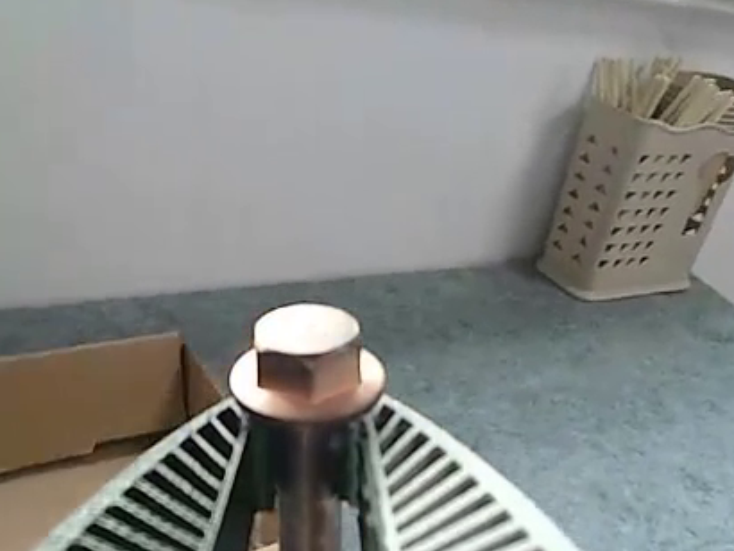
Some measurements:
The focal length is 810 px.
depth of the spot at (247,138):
531 millimeters
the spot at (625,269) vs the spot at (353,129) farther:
the spot at (625,269)
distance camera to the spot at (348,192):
595 millimeters
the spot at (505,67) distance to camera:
610 millimeters
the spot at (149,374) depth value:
412 millimeters
